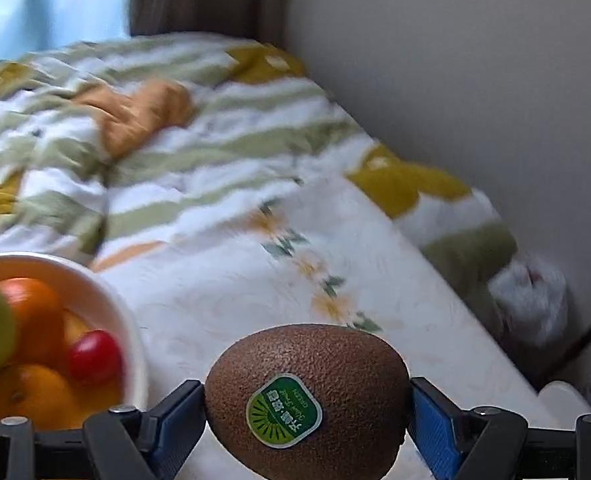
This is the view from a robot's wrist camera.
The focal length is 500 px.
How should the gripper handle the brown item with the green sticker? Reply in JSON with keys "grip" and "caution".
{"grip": "close gently on both sides", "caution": "avoid squeezing hard, it may bruise or dent"}
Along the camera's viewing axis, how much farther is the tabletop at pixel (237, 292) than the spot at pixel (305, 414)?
approx. 8.2 in
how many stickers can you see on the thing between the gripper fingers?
There is one sticker on it.
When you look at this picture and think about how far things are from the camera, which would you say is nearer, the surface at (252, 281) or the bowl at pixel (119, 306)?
the bowl at pixel (119, 306)
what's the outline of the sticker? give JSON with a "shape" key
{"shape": "oval"}
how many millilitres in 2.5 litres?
2500 millilitres
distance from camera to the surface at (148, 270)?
approx. 13.9 in
